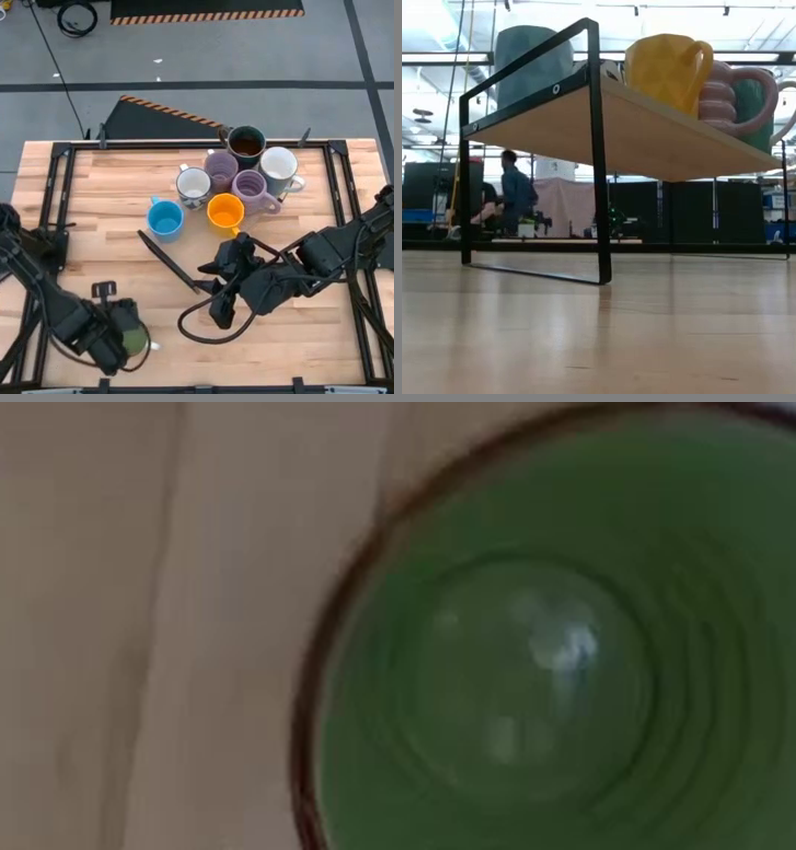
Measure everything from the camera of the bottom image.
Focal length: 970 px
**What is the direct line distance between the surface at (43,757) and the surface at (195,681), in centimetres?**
around 4.2 cm

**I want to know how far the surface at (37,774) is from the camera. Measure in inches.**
around 8.8 in

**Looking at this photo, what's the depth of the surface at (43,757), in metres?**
around 0.224 m

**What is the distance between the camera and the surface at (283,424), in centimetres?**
around 22.5 cm

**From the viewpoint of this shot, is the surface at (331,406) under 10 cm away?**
nope

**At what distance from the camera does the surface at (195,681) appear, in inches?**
around 8.9 in

